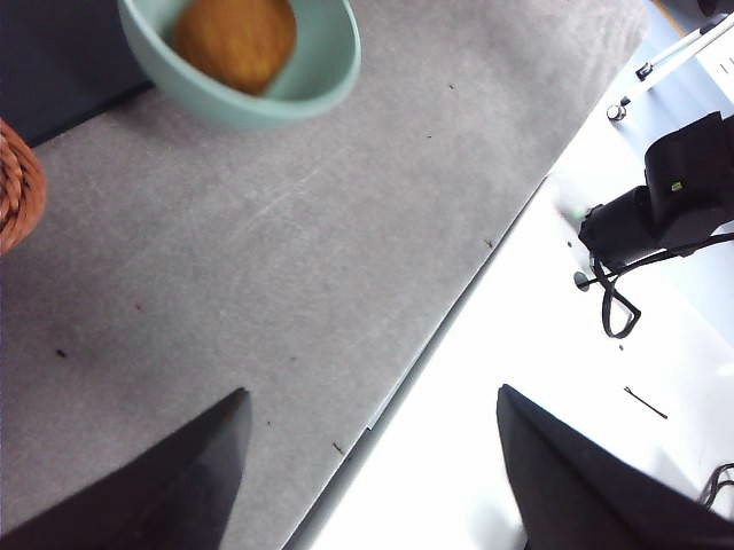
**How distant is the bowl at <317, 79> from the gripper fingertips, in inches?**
about 10.3 inches

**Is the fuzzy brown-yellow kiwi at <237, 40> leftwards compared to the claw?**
yes

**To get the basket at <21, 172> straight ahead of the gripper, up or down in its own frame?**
up

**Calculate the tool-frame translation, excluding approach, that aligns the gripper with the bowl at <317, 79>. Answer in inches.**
left 1.5 inches and up 2.8 inches

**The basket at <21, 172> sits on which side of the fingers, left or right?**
left

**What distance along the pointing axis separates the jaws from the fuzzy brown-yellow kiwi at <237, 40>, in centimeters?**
about 22.4 centimeters

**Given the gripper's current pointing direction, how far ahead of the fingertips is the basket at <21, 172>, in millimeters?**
about 119 millimeters

